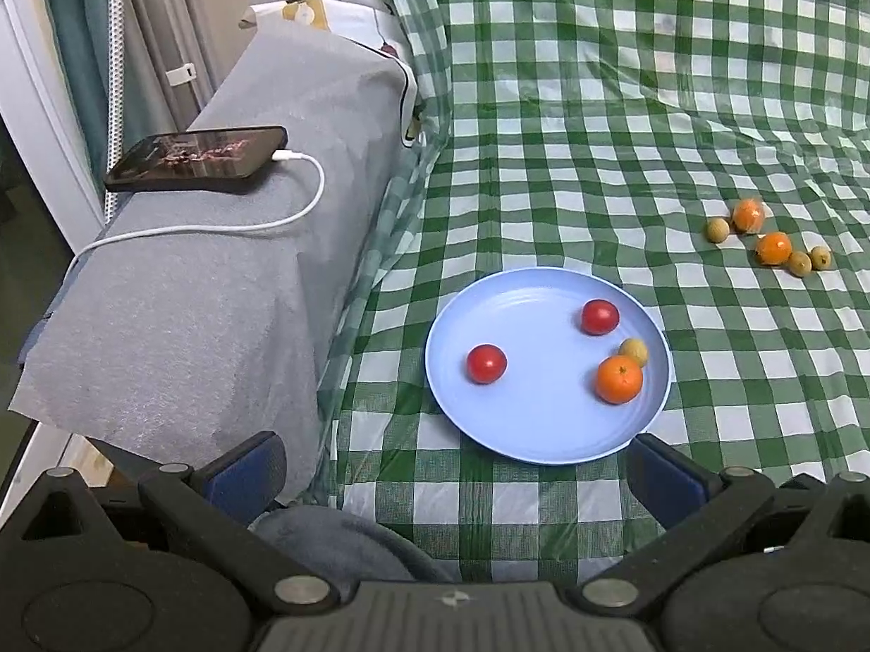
- Along the viewing direction, how far away is the phone?
- 36.1 centimeters
- Any idea how wide the light blue plate is?
- 20.0 centimeters
- If you measured straight from the small yellow fruit near (634, 350) to the phone near (197, 167) with a ruler, what would you get?
- 37.9 centimeters
- Compare the depth of the small yellow fruit and the grey-covered ledge; which is closer to the camera?
- The grey-covered ledge
